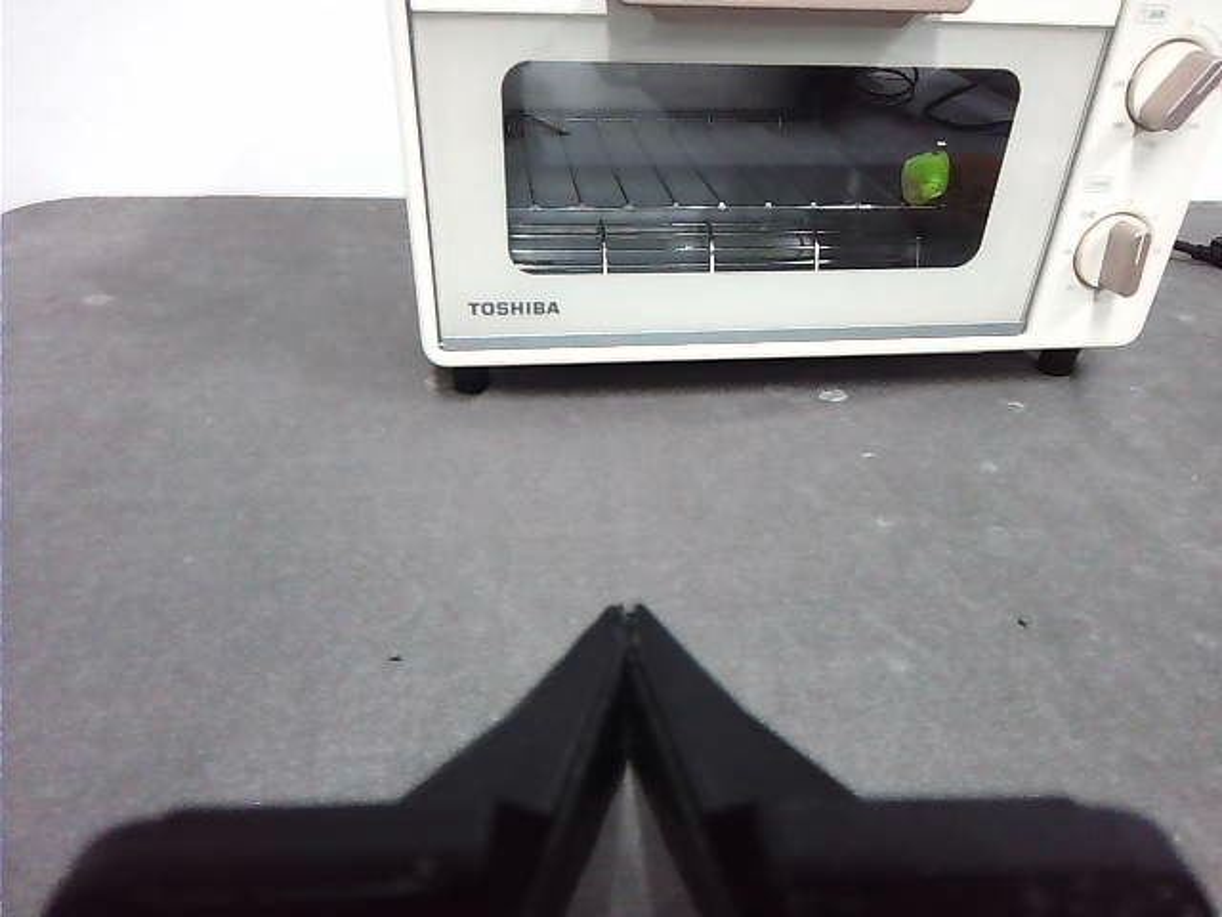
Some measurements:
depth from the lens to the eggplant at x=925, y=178 Looks like 15.6in.
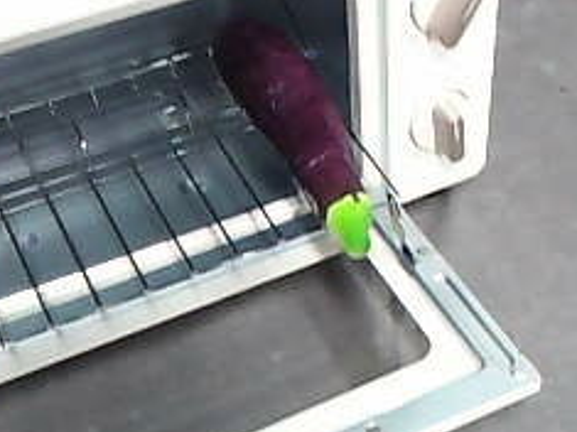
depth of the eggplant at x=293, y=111 Looks like 21.7in.
